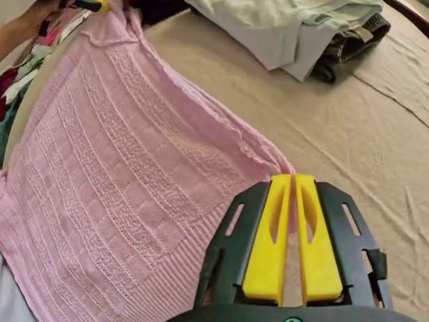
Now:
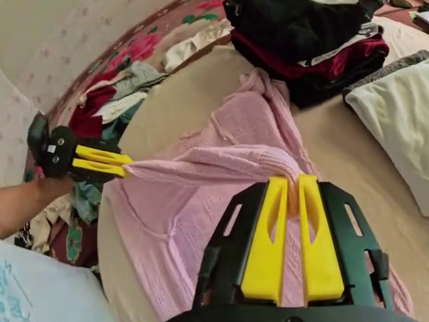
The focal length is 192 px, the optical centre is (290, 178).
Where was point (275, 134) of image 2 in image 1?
[121, 40]
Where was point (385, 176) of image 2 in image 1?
[222, 47]
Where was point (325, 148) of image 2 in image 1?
[166, 42]
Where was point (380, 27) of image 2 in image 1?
out of view
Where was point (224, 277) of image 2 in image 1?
on the gripper
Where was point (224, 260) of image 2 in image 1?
on the gripper
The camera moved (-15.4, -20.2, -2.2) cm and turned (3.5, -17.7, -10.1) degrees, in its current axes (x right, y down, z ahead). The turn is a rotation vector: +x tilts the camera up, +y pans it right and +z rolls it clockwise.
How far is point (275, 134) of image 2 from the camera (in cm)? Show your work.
In image 1: (121, 40)
Lens distortion: too large to triangulate
Estimated depth: about 32.5 cm
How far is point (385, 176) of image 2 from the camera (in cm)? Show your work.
In image 1: (222, 47)
Lens distortion: too large to triangulate
Estimated depth: about 31.4 cm
